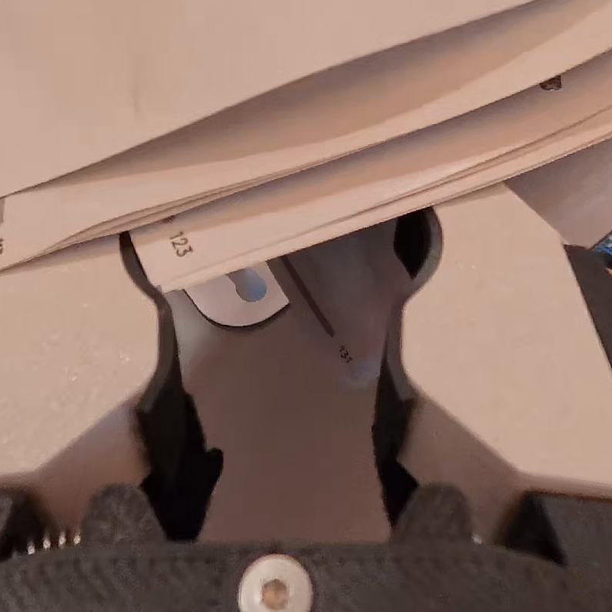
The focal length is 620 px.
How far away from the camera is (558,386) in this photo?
2.99 inches

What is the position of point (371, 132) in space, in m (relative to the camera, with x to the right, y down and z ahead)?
(0.010, -0.028, 0.094)

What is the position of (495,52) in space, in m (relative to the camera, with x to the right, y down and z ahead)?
(0.030, -0.041, 0.093)

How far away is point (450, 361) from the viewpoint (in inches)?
3.06

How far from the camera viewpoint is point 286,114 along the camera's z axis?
95mm

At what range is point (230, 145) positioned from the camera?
9.5 cm

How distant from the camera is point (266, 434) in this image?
0.313 m

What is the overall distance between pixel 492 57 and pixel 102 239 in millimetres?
67

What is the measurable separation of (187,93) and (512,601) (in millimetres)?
78

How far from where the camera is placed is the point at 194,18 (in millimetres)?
100

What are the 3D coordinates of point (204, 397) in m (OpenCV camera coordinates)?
(-0.052, 0.042, 0.324)

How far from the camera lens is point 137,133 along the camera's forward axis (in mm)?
94

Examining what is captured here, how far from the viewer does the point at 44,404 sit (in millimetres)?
71

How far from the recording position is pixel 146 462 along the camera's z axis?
7.7cm
